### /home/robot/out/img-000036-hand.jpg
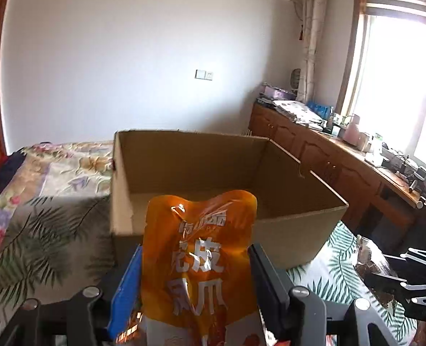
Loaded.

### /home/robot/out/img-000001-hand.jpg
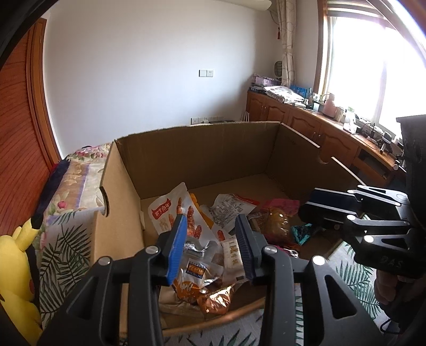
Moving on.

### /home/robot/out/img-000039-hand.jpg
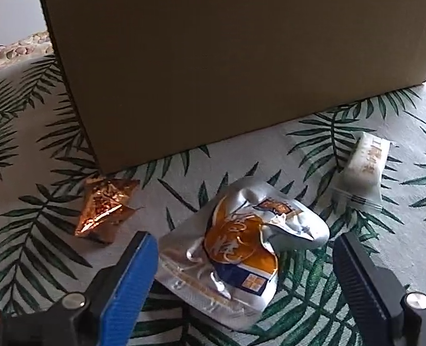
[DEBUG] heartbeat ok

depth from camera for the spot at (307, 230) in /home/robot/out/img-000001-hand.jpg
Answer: 0.23 m
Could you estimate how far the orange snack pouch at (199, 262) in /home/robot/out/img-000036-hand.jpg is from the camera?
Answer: 0.10 m
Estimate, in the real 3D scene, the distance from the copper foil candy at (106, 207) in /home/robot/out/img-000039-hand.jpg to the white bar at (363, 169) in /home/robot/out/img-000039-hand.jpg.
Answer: 0.14 m
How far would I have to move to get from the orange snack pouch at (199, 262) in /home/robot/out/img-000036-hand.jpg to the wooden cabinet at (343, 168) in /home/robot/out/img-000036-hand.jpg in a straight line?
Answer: 1.49 m
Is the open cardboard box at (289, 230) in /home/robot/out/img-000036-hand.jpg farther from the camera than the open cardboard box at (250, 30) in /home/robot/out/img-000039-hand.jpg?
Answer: yes
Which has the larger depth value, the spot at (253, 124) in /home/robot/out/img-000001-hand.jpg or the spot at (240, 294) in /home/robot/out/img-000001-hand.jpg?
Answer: the spot at (253, 124) in /home/robot/out/img-000001-hand.jpg
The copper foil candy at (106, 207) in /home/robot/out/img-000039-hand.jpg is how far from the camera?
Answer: 0.15 m
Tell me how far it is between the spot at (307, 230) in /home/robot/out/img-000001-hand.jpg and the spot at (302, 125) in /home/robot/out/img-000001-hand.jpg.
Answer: 1.38 m
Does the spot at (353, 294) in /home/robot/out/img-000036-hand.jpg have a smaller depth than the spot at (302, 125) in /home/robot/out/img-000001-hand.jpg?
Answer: yes
